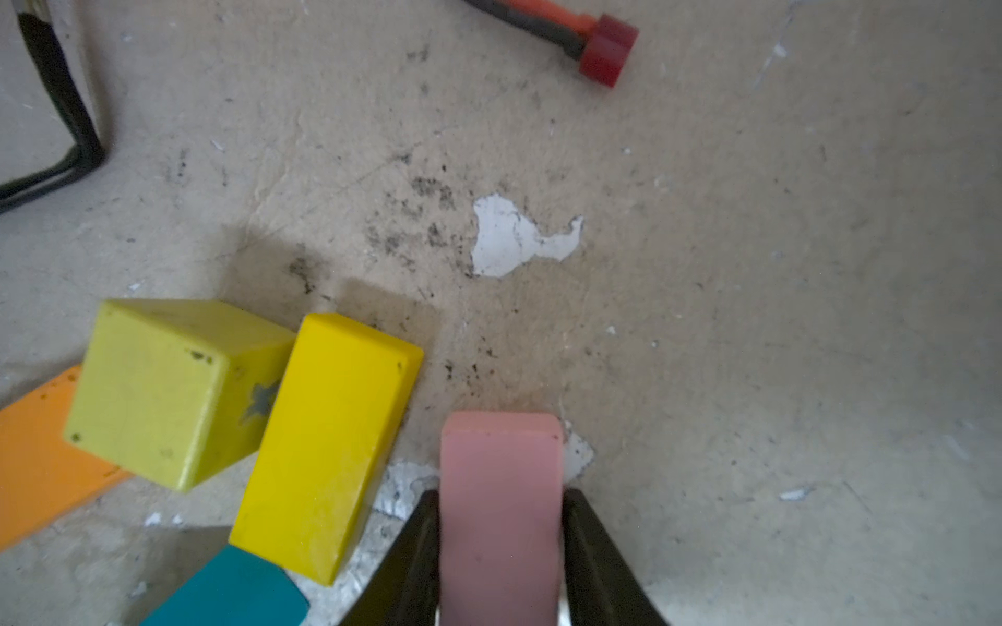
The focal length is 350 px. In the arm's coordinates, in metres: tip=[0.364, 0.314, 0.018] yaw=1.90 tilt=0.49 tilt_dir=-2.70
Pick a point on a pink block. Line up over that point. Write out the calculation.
Pink block: pixel (500, 520)
Spot straight below the gripper: (495, 512)
Offset right in the picture ~ 0.001 m
Offset up in the picture ~ 0.004 m
Picture right, in the arm's axes = (cos(yaw), sin(yaw)) = (cos(1.90), sin(1.90)) = (-0.323, 0.946)
Picture up, in the arm's axes = (-sin(yaw), cos(yaw)) = (-0.946, -0.323)
Move = offset right * picture right + offset up * picture up = 0.001 * (-0.323, 0.946) + 0.004 * (-0.946, -0.323) = (-0.004, 0.000) m
New position = tip + move = (0.364, 0.314) + (-0.004, 0.000) = (0.360, 0.314) m
Distance to move = sqrt((-0.004)**2 + 0.000**2) = 0.004 m
Lined up to begin with (within 0.02 m)? 0.004 < 0.02, so yes
